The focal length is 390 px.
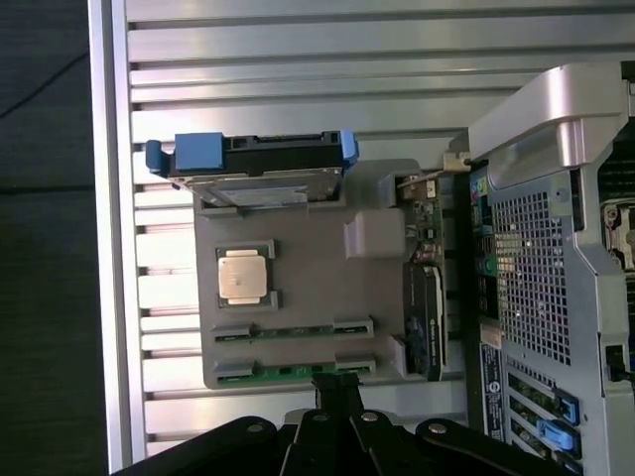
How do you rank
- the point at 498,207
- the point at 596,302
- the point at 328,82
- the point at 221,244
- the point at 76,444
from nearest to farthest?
the point at 596,302 → the point at 498,207 → the point at 221,244 → the point at 328,82 → the point at 76,444

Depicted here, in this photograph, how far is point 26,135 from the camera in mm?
1227

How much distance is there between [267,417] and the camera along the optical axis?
0.37 metres

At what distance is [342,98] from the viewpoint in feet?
1.26

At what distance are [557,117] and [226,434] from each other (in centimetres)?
23.4

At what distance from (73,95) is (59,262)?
0.53 metres

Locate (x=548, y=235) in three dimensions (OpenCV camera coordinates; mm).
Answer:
(153, -5, 256)

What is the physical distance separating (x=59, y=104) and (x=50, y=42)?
0.680ft

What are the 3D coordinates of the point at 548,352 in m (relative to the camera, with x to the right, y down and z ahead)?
(0.156, 0.074, 0.261)

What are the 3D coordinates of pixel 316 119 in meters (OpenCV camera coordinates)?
(-0.001, -0.121, 0.383)

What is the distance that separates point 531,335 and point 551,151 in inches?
5.10

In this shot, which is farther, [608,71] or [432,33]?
[432,33]

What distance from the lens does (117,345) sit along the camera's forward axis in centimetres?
37.1

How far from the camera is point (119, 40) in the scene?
0.38m

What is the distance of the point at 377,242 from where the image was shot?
0.23 metres

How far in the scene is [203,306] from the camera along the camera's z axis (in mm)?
367

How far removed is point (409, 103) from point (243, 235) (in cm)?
20.8

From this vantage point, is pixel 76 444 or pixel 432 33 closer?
pixel 432 33

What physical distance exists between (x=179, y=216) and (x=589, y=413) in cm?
35.0

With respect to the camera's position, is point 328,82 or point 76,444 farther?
point 76,444

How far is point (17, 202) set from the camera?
1218mm

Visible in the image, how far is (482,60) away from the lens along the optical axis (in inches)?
15.29

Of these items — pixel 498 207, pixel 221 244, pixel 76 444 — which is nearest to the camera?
pixel 498 207
